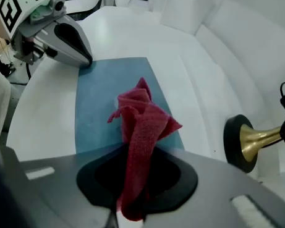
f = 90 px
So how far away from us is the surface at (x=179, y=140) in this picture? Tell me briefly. About 5.8 inches.
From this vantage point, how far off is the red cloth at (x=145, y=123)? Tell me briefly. 3.5 inches or so.
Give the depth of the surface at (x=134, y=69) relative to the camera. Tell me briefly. Around 6.9 inches.
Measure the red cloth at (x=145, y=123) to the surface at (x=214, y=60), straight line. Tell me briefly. Roughly 16.6 inches in a straight line.
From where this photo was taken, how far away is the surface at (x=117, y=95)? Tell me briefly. Looks like 5.8 inches.
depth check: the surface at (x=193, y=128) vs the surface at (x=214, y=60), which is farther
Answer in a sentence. That would be the surface at (x=214, y=60).
